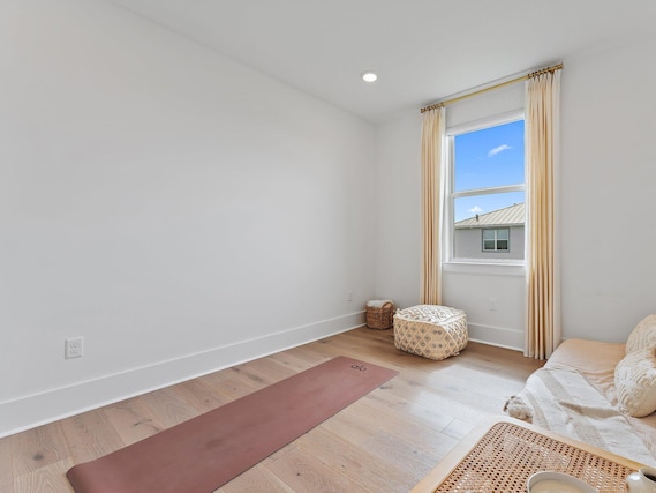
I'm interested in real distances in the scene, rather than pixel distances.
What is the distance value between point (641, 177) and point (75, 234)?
4116 millimetres

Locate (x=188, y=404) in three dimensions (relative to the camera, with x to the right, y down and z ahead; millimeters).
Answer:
(-914, 1042, 2158)

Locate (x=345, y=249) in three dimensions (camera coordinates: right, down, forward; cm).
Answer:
(22, 4, 394)

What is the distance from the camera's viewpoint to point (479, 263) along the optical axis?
3.37m

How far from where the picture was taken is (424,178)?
3.72m

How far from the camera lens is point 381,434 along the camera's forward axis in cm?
174

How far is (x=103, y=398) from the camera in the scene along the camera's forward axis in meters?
2.16

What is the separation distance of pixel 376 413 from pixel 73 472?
153cm

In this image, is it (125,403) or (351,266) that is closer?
(125,403)

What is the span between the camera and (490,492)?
0.77m

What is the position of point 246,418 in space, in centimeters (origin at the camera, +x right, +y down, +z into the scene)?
(-49, 104, 195)

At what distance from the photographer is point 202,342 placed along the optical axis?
2.66 m

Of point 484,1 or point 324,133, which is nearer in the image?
point 484,1

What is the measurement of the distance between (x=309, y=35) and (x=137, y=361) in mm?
2757

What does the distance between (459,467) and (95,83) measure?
9.28 feet

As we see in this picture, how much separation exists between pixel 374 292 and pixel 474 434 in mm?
3325

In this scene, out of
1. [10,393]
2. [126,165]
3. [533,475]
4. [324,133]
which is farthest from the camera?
[324,133]

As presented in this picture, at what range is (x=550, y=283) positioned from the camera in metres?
2.78

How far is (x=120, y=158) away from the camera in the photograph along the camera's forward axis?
7.41 ft

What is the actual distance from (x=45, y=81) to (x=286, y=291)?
231 cm

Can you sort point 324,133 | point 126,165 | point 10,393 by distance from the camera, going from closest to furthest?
point 10,393 < point 126,165 < point 324,133

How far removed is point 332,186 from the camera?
3.79m

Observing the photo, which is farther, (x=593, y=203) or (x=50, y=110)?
(x=593, y=203)
